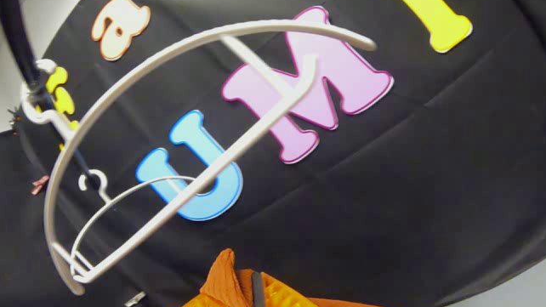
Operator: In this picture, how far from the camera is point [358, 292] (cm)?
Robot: The estimated depth of point [358, 292] from the camera is 72.7 cm.
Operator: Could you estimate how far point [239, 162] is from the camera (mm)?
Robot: Looking through the camera, point [239, 162] is about 696 mm away.
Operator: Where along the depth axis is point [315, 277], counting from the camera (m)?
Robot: The distance between the lens and point [315, 277] is 0.740 m.
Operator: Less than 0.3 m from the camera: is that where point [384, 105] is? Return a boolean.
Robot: False
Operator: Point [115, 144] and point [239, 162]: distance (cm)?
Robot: The Euclidean distance from point [115, 144] to point [239, 162] measures 42.5 cm.
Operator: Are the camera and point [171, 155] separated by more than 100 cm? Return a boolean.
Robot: False
